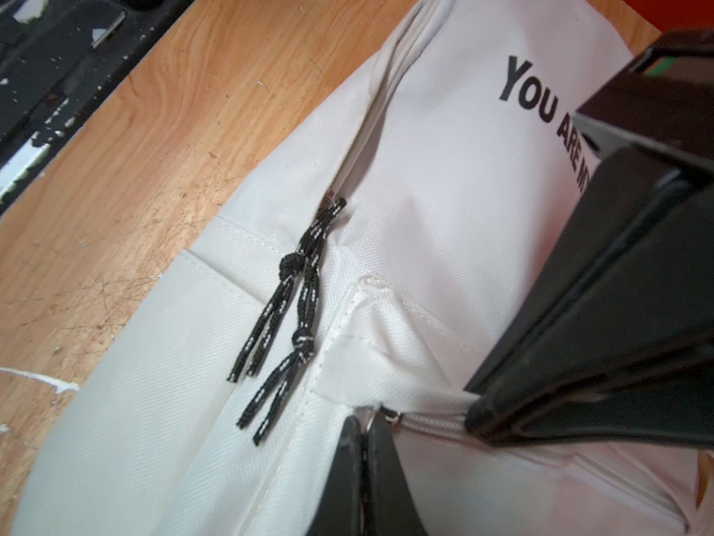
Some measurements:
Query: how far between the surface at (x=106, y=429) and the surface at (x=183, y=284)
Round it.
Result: 3 inches
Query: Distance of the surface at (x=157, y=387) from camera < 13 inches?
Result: yes
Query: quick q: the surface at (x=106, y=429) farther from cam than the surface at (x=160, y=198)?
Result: no
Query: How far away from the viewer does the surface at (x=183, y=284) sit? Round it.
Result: 6 inches
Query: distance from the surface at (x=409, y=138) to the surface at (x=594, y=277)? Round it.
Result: 5 inches
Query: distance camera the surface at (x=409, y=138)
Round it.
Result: 6 inches
